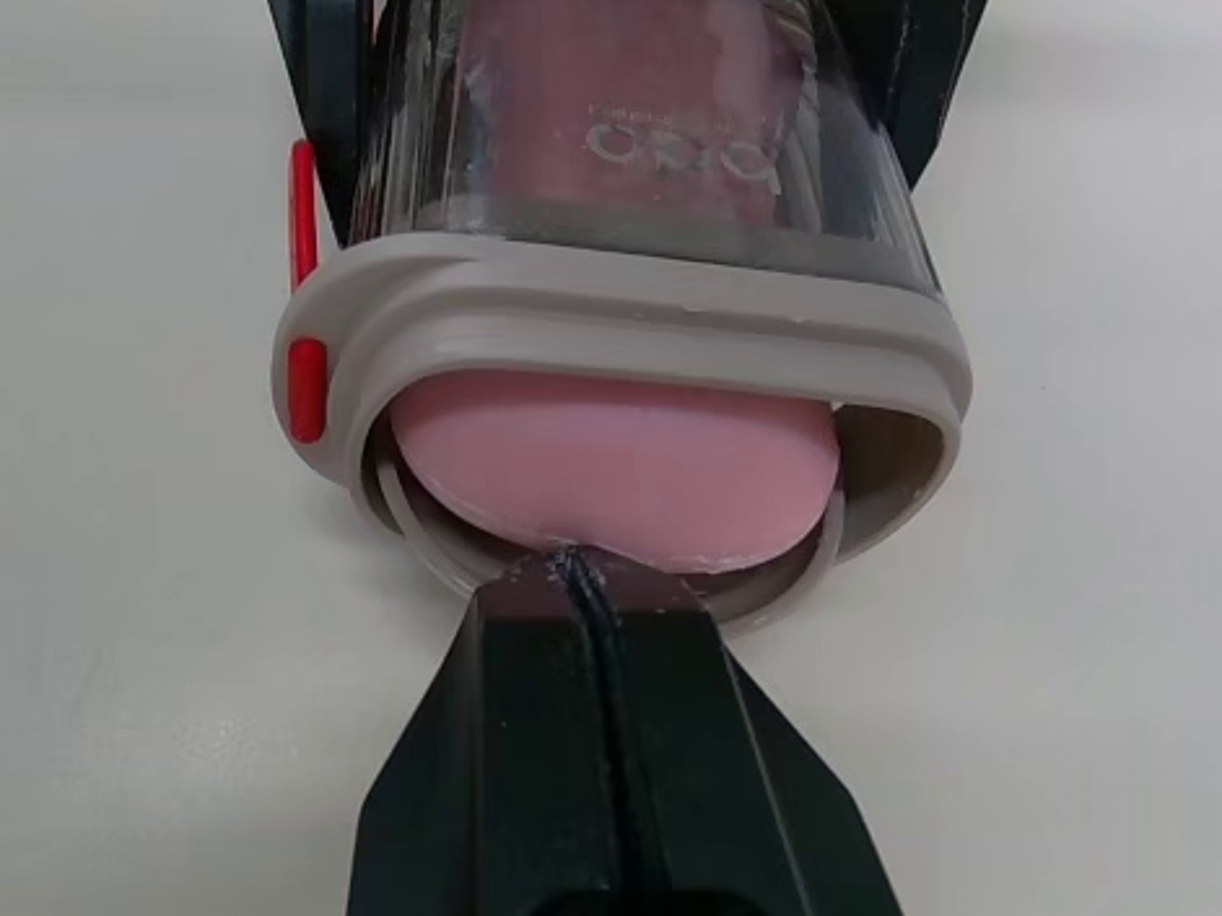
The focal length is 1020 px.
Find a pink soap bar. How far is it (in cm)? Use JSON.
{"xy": [623, 463], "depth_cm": 10.1}
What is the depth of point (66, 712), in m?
0.15
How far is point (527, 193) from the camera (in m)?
0.10
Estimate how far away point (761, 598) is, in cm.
11.6
